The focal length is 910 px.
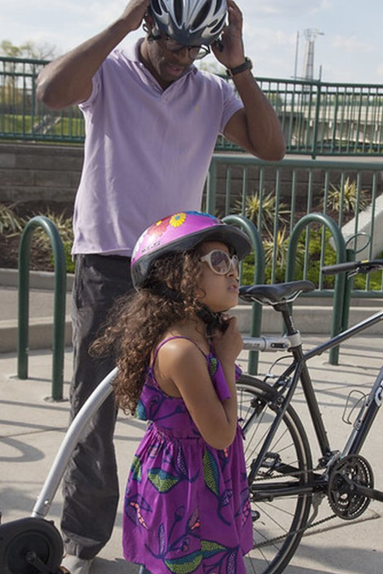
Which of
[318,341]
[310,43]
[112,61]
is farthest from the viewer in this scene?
[310,43]

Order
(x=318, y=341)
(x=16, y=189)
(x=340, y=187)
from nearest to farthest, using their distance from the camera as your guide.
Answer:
(x=318, y=341) < (x=340, y=187) < (x=16, y=189)

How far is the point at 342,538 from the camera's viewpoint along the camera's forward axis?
3.78 m

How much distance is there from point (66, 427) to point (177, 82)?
2427mm

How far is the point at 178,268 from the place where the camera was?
7.85ft

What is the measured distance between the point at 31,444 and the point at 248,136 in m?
2.22

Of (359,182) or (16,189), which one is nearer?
(359,182)

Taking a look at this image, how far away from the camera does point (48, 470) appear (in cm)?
439

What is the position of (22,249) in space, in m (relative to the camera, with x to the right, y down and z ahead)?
(-1.07, -0.24, 5.83)

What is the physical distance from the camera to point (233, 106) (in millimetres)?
3410

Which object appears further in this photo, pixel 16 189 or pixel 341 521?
pixel 16 189

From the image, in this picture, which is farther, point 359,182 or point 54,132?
point 54,132

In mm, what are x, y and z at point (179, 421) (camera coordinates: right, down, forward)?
(-32, 348, 2341)

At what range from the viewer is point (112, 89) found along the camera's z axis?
3241 millimetres

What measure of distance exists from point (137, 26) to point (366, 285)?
502cm

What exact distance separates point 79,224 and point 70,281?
20.3 feet

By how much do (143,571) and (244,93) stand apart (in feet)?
5.56

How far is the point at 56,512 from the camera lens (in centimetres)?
399

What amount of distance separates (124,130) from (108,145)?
0.24ft

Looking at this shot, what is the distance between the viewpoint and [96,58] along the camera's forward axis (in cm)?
303

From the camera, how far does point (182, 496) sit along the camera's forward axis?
2.33 metres

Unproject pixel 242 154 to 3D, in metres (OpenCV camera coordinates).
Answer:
(0.82, -2.15, 14.73)

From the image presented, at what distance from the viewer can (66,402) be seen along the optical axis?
5.55m
